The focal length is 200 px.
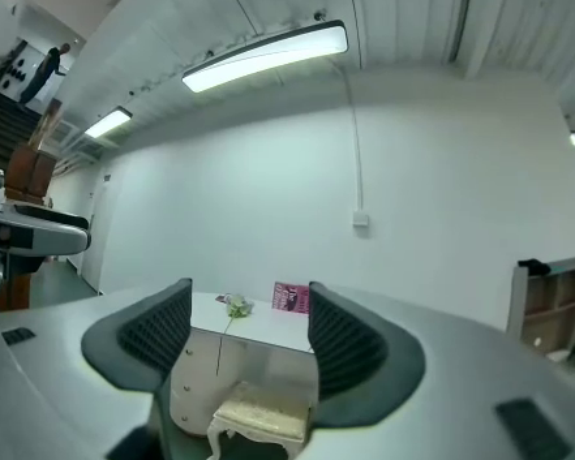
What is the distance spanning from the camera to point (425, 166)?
108.0 cm

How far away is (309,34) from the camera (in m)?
0.73

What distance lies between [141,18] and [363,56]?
1.72 m

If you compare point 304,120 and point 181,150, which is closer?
point 304,120

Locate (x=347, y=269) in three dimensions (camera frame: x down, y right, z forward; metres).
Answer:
(0.230, 0.349, 1.176)

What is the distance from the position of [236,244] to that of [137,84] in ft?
6.43

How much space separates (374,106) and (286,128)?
676 mm

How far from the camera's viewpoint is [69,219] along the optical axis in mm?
147

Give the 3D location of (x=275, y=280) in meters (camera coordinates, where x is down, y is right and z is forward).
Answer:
(0.331, -0.071, 1.296)

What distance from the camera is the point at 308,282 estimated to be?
1.23 m

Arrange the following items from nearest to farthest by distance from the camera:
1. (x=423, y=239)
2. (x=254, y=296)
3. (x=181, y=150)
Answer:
(x=423, y=239)
(x=254, y=296)
(x=181, y=150)

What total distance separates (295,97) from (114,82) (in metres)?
1.96

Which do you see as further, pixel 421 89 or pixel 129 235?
pixel 129 235

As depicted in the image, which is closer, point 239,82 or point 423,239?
point 423,239

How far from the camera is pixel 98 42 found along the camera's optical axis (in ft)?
2.30

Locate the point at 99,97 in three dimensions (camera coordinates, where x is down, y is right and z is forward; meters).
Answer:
(-1.541, -2.246, 1.363)

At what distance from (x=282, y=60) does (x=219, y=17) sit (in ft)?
1.93

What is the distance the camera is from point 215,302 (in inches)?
41.52

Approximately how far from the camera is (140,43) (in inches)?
33.73

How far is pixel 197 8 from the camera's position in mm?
697

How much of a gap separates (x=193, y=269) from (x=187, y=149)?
3.972 ft

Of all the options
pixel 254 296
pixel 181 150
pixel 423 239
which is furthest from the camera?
pixel 181 150

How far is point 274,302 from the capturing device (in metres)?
1.16
